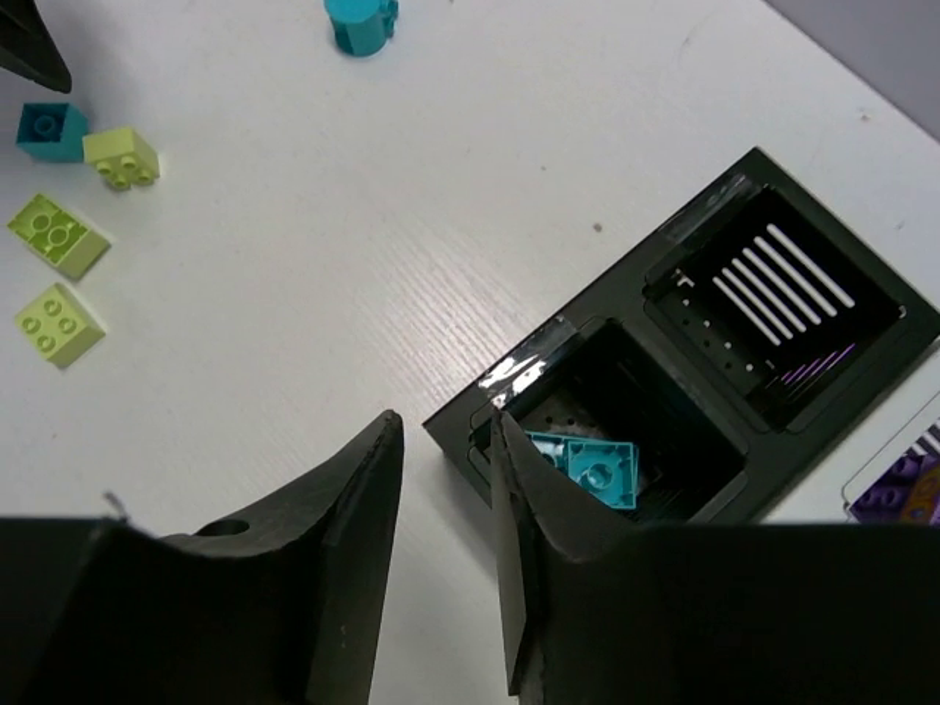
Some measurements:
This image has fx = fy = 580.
In this image, should the gripper shift left or right to narrow the gap between itself and the black container at <749, 331>? Right.
To place the black container at <749, 331> at the teal rounded lego at <357, 30>, which direction across the image would it travel, left or right? Left.
Which direction on screen, down or up, brings the teal rounded lego at <357, 30> to the black container at <749, 331>? Down.
would the gripper's fingertips end up beyond the teal rounded lego at <357, 30> after going 51 cm forward? Write 1 for yes and 0 for no. 1
Will moving the gripper forward by 20 cm undershoot the black container at <749, 331> at the fingertips? Write 1 for yes and 0 for no. 0
